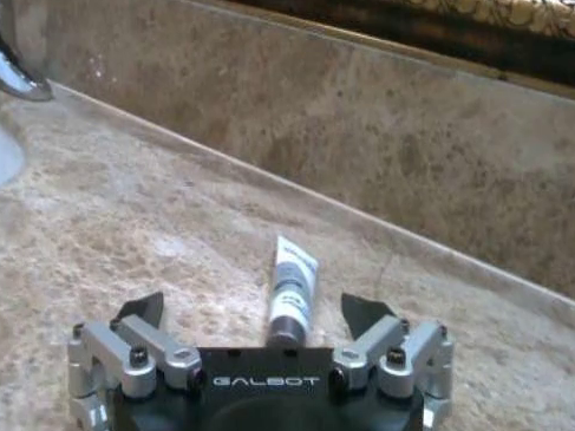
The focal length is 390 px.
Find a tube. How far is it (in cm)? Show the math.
Position in the image: (292, 285)
Endpoints: (271, 290), (315, 295)
Size in the image = √((315 − 271)² + (295 − 290)²) = 44 px
True size ≈ 2.7 cm
Depth = focal length × true size ÷ size in the image = 390 × 2.7 ÷ 44 = 23.9 cm
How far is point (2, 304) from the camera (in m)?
0.199
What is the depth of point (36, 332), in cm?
18.9
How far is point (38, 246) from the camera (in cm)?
24.4
